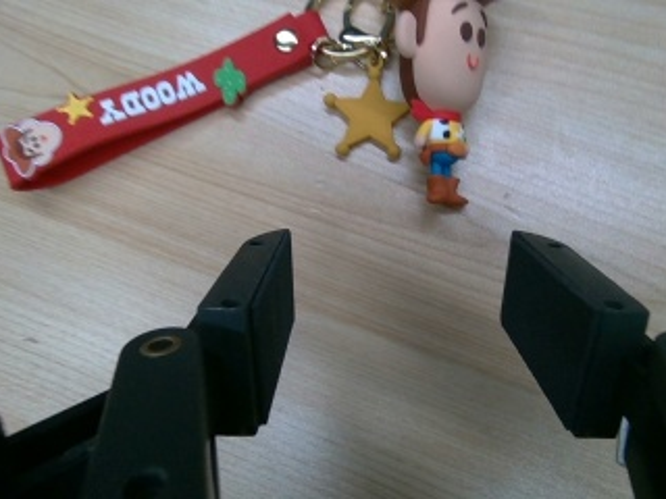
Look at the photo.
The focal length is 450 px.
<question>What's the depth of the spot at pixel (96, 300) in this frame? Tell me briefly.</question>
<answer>The spot at pixel (96, 300) lies at roughly 14.6 cm from the camera.</answer>
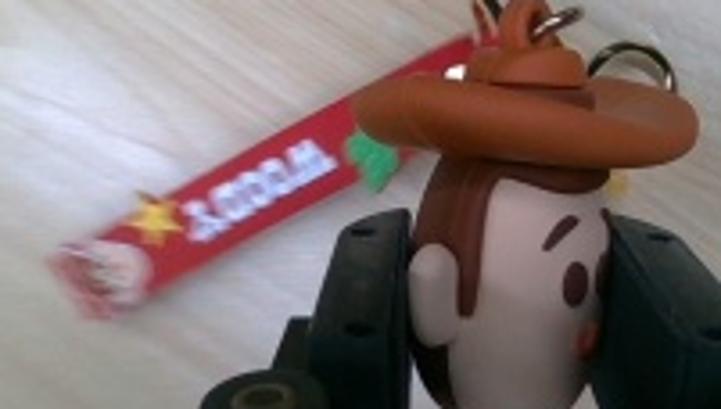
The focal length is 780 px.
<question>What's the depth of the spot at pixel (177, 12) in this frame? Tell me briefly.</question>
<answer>The spot at pixel (177, 12) lies at roughly 17.7 cm from the camera.</answer>
